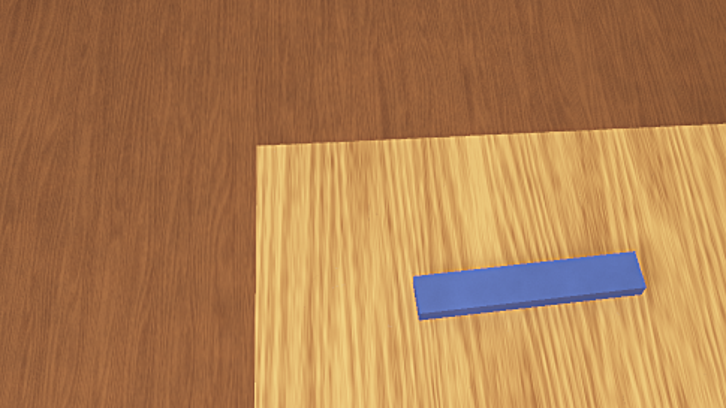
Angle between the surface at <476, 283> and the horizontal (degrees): 0
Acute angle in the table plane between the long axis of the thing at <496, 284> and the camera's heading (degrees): 84
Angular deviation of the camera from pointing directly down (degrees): 31
